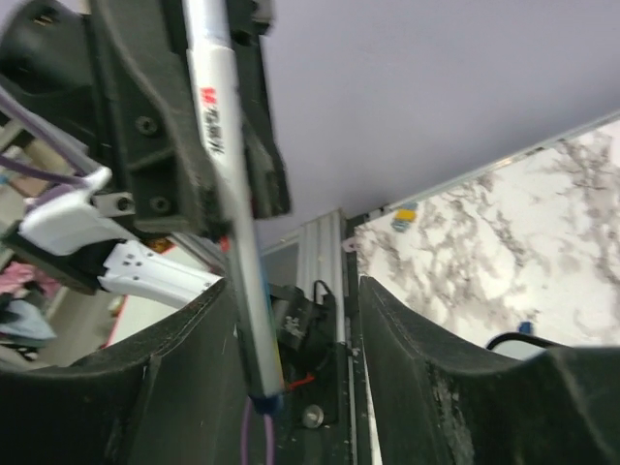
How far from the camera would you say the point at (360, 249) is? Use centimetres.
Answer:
approx. 65.2 centimetres
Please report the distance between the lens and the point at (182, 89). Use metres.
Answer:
approx. 0.113 metres
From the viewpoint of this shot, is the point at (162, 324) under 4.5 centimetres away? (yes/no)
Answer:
no
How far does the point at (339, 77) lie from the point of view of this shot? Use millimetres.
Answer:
approx. 552 millimetres
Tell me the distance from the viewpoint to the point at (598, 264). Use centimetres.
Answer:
approx. 42.6 centimetres
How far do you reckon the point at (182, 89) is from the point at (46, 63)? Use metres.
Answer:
approx. 0.135 metres
